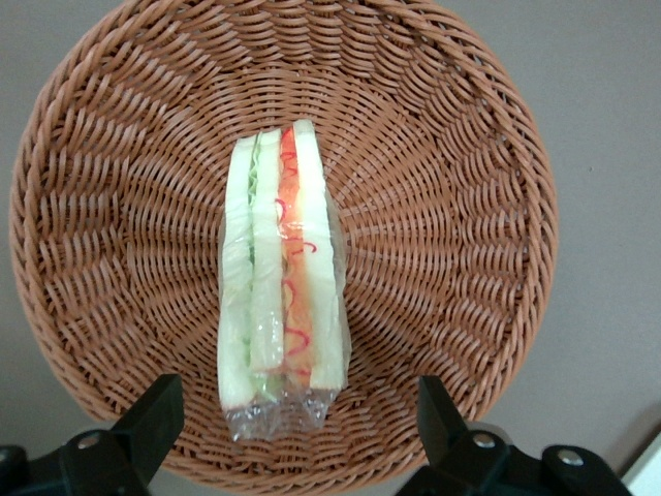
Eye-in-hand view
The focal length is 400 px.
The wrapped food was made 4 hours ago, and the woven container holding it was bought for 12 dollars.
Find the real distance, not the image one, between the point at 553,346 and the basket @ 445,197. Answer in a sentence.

My estimate is 13.5 cm.

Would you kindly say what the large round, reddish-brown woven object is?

It is a wicker basket.

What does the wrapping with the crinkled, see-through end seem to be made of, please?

It seems to be made of clear plastic.

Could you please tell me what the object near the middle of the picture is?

It is a sandwich in clear plastic wrapping.

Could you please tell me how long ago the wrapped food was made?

The wrapped food was made 4 hours ago.

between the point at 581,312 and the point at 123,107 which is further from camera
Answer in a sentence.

My answer is the point at 581,312.

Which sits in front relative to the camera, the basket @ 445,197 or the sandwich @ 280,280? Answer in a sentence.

I'd say the sandwich.

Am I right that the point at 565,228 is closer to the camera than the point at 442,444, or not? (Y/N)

N

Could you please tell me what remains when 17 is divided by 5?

A remainder of 2.

